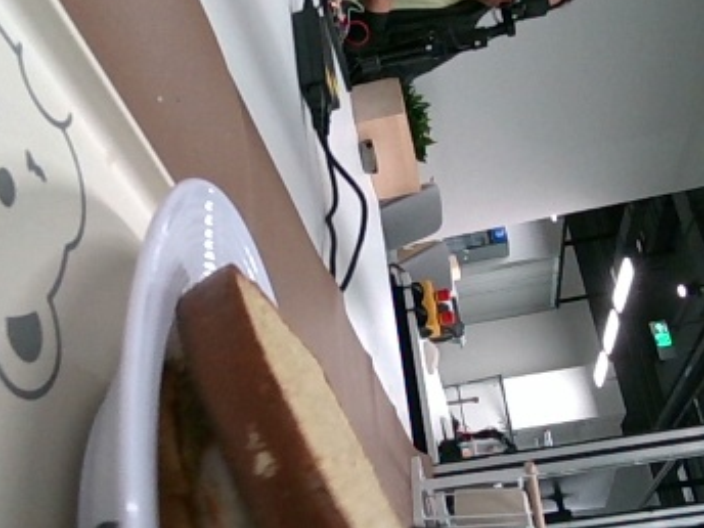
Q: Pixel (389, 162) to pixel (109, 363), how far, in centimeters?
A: 133.7
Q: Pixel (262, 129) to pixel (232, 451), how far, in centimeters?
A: 45.8
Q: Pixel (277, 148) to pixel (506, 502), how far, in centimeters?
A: 70.4
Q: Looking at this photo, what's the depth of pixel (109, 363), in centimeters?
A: 24.8
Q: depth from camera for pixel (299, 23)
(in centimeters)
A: 88.8
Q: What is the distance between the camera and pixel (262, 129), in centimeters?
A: 60.6
